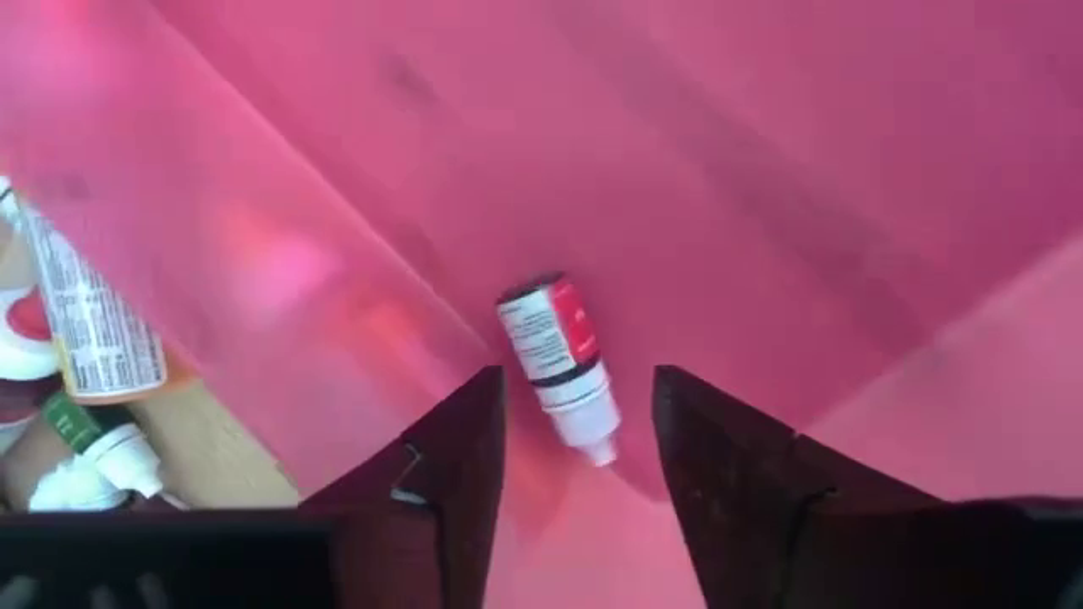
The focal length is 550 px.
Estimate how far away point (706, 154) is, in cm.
12.6
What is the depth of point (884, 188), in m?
0.117
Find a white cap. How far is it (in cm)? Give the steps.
Position in the image: (122, 454)
Edges: (106, 435), (158, 492)
Span in the image = sqrt((158 - 106)**2 + (492 - 435)**2) = 77 px
Actual span ~ 2.6 cm
Distance from the camera = focal length * actual span / span in the image = 550 * 2.6 / 77 = 18.6 cm
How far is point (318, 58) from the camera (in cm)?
14.9
